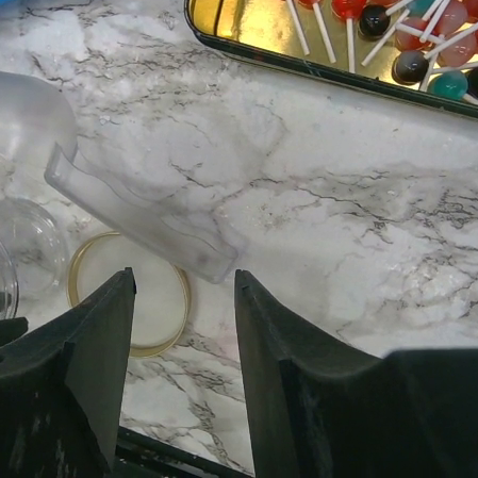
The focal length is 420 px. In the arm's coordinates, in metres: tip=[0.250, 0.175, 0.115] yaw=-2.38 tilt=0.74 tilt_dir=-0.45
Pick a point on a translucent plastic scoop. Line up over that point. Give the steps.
Translucent plastic scoop: at (17, 115)
Going straight down, the gripper lands at: (242, 228)
Gap right in the picture ≈ -0.106 m
Gap up in the picture ≈ 0.065 m
Picture right, in the arm's axes = (cos(yaw), sin(yaw)) = (cos(-2.38), sin(-2.38)) = (-0.724, -0.690)
Picture up, in the arm's axes = (-sin(yaw), cos(yaw)) = (0.690, -0.724)
Move = gap right × picture right + gap up × picture up = -0.106 × (-0.724, -0.690) + 0.065 × (0.690, -0.724) = (0.122, 0.026) m
New position = tip + move = (0.250, 0.175) + (0.122, 0.026) = (0.372, 0.201) m
Length of the move = √(0.122² + 0.026²) = 0.125 m
Already lined up (within 0.02 m)? 0.125 ≥ 0.02, so no
